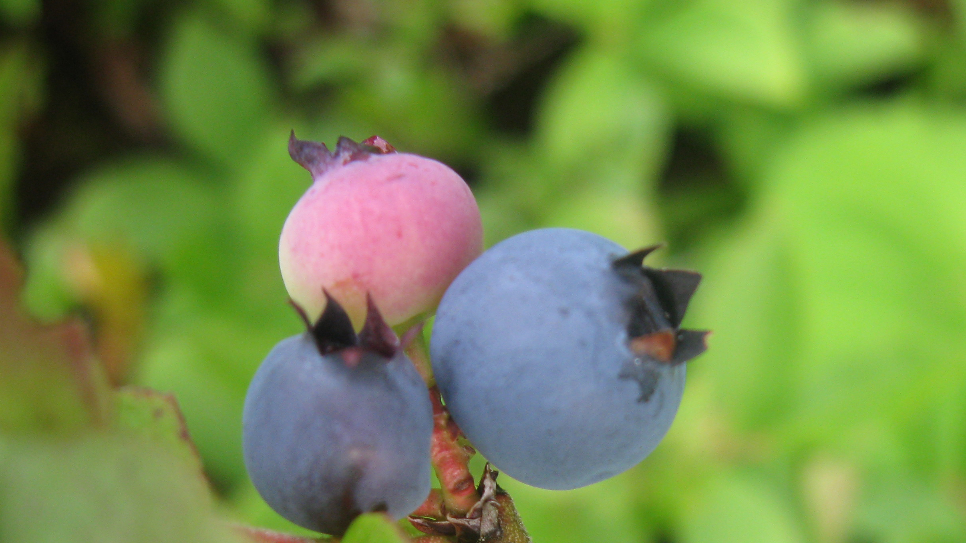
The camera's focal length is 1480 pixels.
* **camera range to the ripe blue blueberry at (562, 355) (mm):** 52
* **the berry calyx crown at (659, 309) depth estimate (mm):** 54
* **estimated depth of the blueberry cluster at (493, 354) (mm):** 52
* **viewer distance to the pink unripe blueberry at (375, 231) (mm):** 55
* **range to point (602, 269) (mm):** 53
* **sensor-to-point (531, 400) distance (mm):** 52
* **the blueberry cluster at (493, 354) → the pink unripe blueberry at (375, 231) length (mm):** 7
